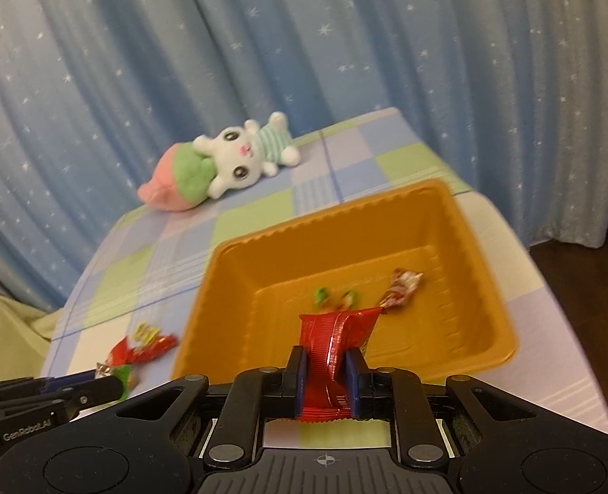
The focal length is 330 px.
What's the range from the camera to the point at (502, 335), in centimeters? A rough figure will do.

18

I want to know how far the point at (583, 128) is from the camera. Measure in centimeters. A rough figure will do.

78

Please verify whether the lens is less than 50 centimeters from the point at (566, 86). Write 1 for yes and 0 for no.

0

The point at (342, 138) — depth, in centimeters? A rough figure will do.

66

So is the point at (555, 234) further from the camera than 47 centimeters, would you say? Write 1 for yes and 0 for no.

1

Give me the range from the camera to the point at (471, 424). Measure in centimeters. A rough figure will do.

6

